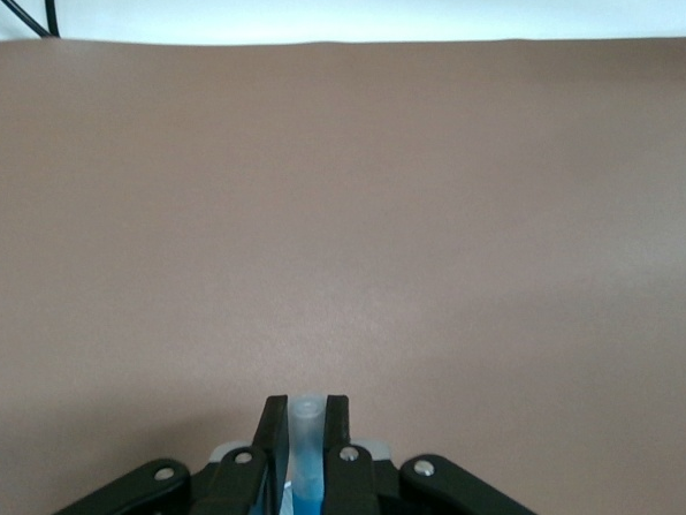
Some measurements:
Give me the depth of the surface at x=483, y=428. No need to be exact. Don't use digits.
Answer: three hundred twenty-two millimetres
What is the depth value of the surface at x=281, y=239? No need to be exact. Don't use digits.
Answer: three hundred twenty-one millimetres
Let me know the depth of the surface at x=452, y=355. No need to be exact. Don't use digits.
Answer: three hundred thirty-two millimetres
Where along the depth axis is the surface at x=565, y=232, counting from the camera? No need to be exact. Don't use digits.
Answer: three hundred ninety millimetres
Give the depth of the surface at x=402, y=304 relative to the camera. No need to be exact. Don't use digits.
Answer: three hundred thirty-two millimetres
